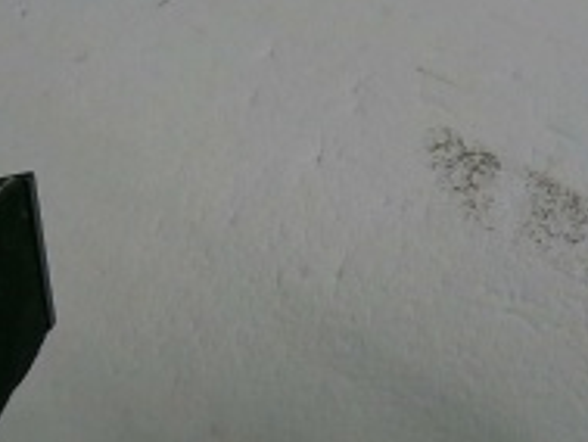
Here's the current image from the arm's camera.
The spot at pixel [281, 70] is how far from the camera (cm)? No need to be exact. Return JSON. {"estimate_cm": 19}
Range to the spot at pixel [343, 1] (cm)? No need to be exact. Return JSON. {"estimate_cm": 21}
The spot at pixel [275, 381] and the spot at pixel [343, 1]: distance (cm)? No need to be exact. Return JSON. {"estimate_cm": 12}
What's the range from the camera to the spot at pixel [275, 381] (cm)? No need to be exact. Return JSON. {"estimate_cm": 14}
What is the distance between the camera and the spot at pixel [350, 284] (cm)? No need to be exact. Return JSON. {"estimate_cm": 15}
